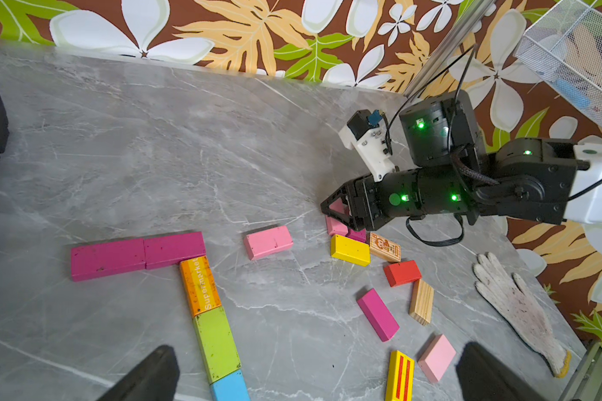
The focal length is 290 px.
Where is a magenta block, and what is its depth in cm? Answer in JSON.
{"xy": [168, 250], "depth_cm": 31.5}
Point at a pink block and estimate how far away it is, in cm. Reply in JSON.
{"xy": [371, 304], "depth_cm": 39.7}
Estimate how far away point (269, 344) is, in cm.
32.4
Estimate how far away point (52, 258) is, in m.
0.28
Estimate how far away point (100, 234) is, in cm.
30.6
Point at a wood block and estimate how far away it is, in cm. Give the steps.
Position in the image: (197, 273)
Opposite edges: (192, 259), (206, 310)
Size in pixels = sqrt((206 - 192)^2 + (310 - 259)^2) = 53 px
Real size: about 5.5 cm
Depth = focal length * real size / size in pixels = 290 * 5.5 / 53 = 30.1 cm
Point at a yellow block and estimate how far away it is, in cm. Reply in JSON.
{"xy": [351, 250], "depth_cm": 43.1}
